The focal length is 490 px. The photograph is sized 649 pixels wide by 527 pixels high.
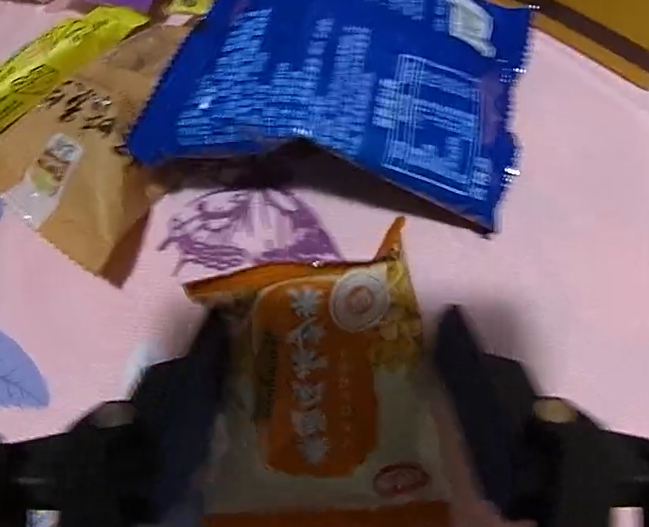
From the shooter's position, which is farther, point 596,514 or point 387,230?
point 387,230

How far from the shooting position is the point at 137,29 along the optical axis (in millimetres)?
185

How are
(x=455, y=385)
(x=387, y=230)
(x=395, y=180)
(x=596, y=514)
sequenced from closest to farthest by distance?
(x=596, y=514) → (x=455, y=385) → (x=395, y=180) → (x=387, y=230)

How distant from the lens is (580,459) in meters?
0.066

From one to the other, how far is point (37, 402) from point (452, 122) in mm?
146

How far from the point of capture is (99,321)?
137 millimetres

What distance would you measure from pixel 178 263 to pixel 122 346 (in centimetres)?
3.1

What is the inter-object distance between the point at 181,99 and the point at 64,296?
7.3cm

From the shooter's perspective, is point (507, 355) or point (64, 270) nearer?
point (507, 355)

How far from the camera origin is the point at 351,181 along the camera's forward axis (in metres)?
0.149

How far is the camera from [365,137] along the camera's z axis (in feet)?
0.380

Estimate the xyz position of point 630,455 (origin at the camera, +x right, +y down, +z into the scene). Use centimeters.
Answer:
(5.4, 3.6, 7.0)

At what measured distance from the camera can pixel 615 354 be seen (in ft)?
0.390

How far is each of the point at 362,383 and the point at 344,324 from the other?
1.6 cm

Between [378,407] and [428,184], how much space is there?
0.189 feet

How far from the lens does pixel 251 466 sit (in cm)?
11.5

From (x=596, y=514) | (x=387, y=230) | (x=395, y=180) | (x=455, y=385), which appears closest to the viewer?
(x=596, y=514)

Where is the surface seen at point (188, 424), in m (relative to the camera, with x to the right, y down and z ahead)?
(-0.027, 0.032, 0.091)

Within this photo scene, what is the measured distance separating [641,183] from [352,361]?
0.369 feet

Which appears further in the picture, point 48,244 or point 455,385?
point 48,244

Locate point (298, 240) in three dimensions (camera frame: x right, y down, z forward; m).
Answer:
(-0.008, -0.007, 0.143)

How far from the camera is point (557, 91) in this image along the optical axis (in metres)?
0.156

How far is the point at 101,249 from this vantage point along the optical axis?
12.3 centimetres
